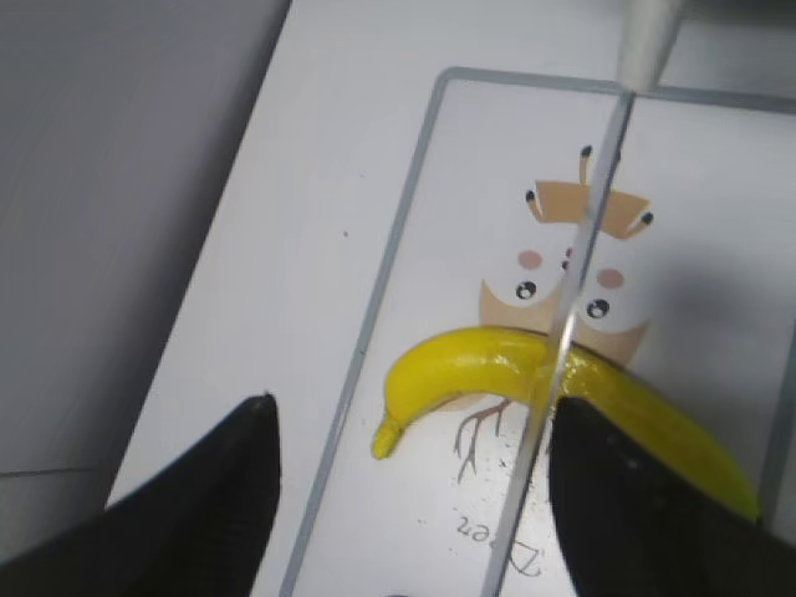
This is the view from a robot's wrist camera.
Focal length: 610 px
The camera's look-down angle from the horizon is 65°.
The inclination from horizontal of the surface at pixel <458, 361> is 11°.
